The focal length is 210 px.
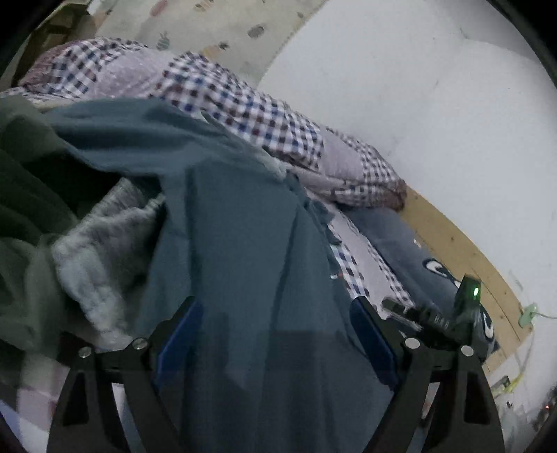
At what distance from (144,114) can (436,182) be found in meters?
1.485

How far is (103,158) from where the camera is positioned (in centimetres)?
13.0

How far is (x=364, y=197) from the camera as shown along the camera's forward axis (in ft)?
3.166

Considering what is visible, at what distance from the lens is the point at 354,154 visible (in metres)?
0.878

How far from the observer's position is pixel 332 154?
2.637 feet

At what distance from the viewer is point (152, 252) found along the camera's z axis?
13.7 centimetres

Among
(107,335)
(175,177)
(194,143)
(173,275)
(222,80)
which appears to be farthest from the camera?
(222,80)

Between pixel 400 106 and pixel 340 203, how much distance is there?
1.041m

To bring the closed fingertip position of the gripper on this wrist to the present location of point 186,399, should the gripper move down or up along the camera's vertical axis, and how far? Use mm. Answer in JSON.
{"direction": "down", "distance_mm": 52}

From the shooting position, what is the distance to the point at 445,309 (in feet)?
1.797

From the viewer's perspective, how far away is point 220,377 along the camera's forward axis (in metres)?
0.105

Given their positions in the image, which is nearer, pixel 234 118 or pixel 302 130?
pixel 234 118

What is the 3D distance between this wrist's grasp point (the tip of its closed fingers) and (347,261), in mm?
402

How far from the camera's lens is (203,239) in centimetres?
15.6

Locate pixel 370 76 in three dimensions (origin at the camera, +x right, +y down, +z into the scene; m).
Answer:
(0.639, -1.099, 1.007)

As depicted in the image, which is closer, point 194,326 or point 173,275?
point 194,326

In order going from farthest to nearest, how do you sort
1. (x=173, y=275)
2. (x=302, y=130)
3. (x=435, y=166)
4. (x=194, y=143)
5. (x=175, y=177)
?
(x=435, y=166), (x=302, y=130), (x=194, y=143), (x=175, y=177), (x=173, y=275)

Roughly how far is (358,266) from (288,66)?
1.115m

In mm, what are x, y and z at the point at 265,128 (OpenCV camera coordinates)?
(-33, -378, 645)

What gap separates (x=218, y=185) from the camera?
19.0 centimetres

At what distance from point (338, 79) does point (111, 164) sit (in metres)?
1.381

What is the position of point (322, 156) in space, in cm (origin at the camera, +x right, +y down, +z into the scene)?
(18.9, -33.8, 78.7)

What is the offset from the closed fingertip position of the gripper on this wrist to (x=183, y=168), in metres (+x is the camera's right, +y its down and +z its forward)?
(-0.075, -0.096, 0.029)

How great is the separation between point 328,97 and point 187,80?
930 millimetres

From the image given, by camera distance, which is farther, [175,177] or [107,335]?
[175,177]

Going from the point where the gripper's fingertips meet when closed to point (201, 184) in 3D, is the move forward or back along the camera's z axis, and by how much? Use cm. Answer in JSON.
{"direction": "forward", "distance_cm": 4.3}

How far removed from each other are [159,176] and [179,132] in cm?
7.8
